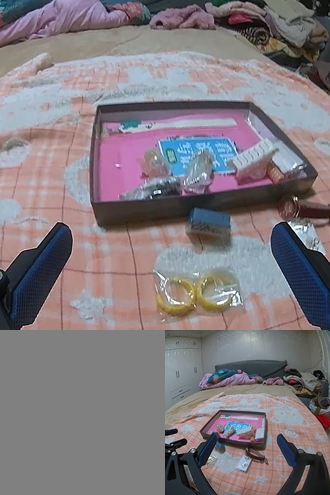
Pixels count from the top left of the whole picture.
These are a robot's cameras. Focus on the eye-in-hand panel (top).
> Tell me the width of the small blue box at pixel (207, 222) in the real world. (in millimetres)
27 mm or so.
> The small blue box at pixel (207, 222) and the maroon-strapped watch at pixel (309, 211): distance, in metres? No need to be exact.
Estimated: 0.14 m.
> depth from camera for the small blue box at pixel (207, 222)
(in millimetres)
246 mm from the camera.
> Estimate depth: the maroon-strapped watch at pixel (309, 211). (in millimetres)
Somewhere near 272 mm.
